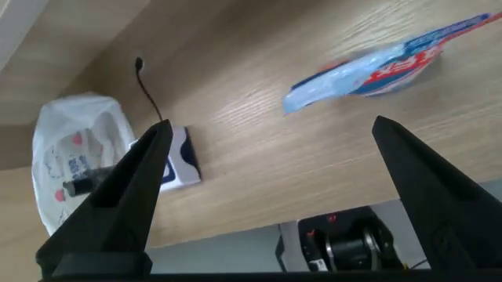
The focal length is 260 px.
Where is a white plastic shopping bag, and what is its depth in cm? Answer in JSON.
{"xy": [82, 138], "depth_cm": 53.6}
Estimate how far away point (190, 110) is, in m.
0.46
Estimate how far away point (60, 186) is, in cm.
53.1
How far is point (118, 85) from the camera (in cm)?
55.7
